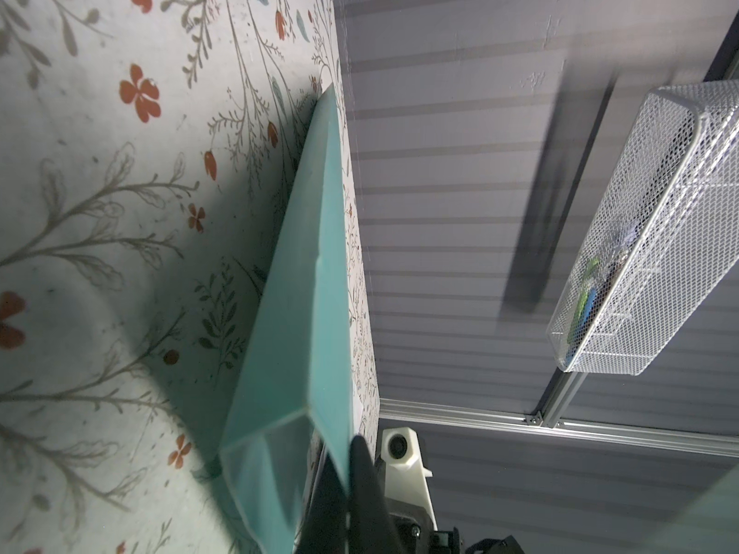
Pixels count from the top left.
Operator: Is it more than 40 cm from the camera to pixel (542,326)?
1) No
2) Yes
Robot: 2)
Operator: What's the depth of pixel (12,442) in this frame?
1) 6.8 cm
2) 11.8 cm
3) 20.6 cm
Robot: 1)
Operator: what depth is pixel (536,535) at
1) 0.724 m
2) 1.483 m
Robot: 1)
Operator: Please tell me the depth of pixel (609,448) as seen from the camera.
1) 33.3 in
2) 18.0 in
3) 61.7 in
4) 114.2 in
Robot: 1)
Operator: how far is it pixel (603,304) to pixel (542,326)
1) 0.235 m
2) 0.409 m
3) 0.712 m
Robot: 1)
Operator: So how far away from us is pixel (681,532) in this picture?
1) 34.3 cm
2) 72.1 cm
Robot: 2)
